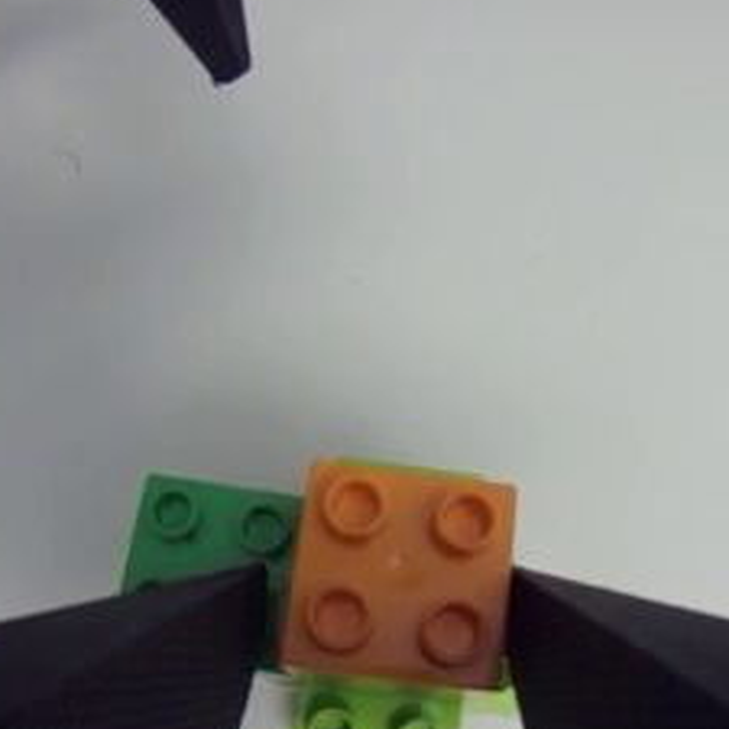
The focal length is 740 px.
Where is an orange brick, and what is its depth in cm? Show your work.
Position in the image: (396, 610)
Opposite edges: (387, 678), (414, 475)
Span in the image = √((414 − 387)² + (678 − 475)²) = 205 px
Real span ≈ 3.9 cm
Depth = focal length × real span / span in the image = 740 × 3.9 / 205 = 14.1 cm
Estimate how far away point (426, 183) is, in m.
0.261
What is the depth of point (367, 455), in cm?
21.3
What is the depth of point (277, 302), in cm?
23.4
